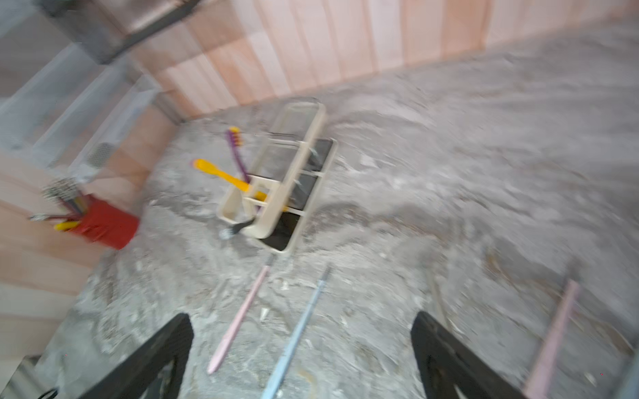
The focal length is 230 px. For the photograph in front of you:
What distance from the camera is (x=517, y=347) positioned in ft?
0.837

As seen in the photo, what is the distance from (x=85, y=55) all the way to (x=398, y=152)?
769mm

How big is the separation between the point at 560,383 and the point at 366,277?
198 millimetres

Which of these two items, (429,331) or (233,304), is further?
(233,304)

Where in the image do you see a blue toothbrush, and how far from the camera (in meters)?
[297,334], 0.328 meters

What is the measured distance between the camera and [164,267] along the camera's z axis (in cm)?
50.0

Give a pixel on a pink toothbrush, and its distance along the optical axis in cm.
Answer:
(237,320), 37.1 cm

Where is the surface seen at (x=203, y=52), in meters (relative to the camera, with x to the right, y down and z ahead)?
(-0.335, -0.394, 0.631)

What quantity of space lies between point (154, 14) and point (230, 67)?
7.92 inches

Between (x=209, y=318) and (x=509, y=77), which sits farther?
(x=509, y=77)

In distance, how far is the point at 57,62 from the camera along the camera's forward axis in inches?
18.81

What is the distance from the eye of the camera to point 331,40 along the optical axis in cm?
52.2

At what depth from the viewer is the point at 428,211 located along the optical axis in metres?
0.355

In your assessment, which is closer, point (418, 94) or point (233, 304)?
point (233, 304)

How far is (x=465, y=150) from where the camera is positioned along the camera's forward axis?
1.258ft

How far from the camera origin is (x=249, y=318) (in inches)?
14.50

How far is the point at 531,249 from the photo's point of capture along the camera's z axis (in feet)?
0.957

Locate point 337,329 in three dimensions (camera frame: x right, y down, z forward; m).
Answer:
(0.023, 0.167, 0.319)

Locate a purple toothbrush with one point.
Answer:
[235,150]

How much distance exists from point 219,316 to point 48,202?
1.812 feet
